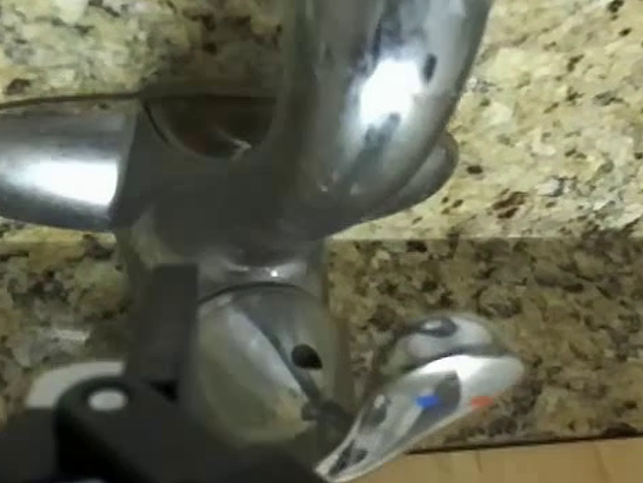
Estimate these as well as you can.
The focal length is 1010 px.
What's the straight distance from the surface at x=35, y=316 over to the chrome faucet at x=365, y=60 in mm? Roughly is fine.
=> About 168 mm
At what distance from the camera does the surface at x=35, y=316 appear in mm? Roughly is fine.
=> About 305 mm
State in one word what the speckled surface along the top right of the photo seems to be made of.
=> granite
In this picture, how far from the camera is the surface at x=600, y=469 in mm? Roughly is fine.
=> About 339 mm
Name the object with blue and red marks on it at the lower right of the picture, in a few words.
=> faucet handle
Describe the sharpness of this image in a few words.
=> slightly blurry and soft
